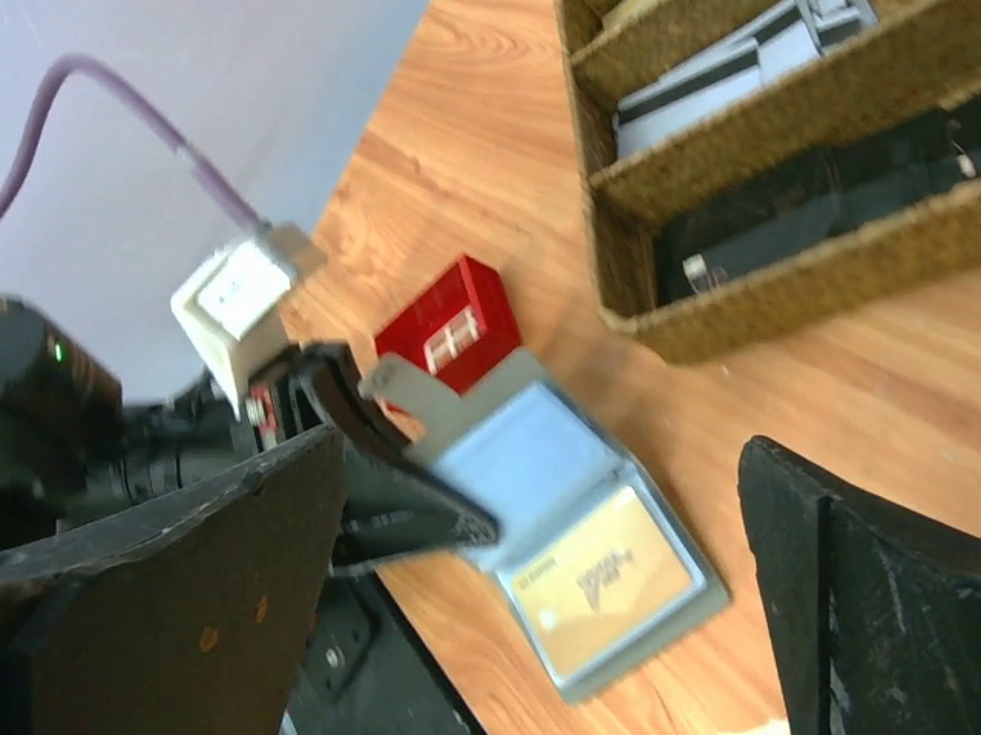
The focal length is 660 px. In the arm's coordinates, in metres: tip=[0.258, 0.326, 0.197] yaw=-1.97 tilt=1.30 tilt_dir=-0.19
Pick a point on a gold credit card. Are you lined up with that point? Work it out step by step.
Gold credit card: at (600, 573)
Where the gripper would land if lowered vertically: (806, 521)
Gap right in the picture ≈ -0.094 m
Gap up in the picture ≈ -0.020 m
Picture right, in the arm's axes = (cos(yaw), sin(yaw)) = (cos(-1.97), sin(-1.97)) = (-0.389, -0.921)
Picture up, in the arm's axes = (-sin(yaw), cos(yaw)) = (0.921, -0.389)
Move = gap right · picture right + gap up · picture up = -0.094 · (-0.389, -0.921) + (-0.020) · (0.921, -0.389) = (0.018, 0.094) m
New position = tip + move = (0.258, 0.326) + (0.018, 0.094) = (0.276, 0.420) m
Distance to move = √(0.018² + 0.094²) = 0.096 m
Lined up (within 0.02 m)? 0.096 ≥ 0.02, so no
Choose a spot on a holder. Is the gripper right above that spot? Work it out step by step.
Holder: at (537, 460)
Where the gripper would land if lowered vertically: (806, 521)
Gap right in the picture ≈ -0.103 m
Gap up in the picture ≈ 0.030 m
Picture right, in the arm's axes = (cos(yaw), sin(yaw)) = (cos(-1.97), sin(-1.97)) = (-0.389, -0.921)
Picture up, in the arm's axes = (-sin(yaw), cos(yaw)) = (0.921, -0.389)
Move = gap right · picture right + gap up · picture up = -0.103 · (-0.389, -0.921) + 0.030 · (0.921, -0.389) = (0.068, 0.083) m
New position = tip + move = (0.258, 0.326) + (0.068, 0.083) = (0.326, 0.409) m
Distance to move = √(0.068² + 0.083²) = 0.107 m
Lined up (within 0.02 m)? 0.107 ≥ 0.02, so no
